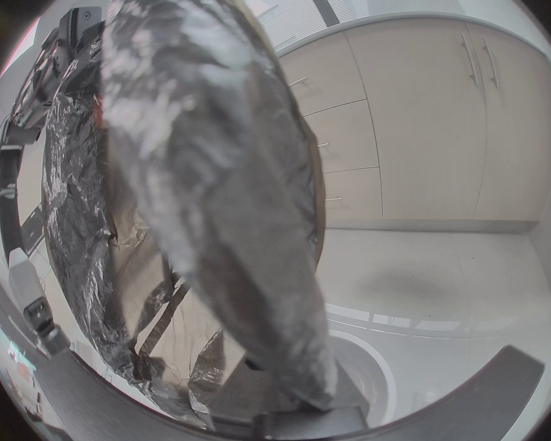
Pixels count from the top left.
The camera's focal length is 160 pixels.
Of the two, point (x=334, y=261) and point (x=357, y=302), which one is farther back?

point (x=334, y=261)

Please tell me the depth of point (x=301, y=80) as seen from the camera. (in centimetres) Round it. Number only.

41

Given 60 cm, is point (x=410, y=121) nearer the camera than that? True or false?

true

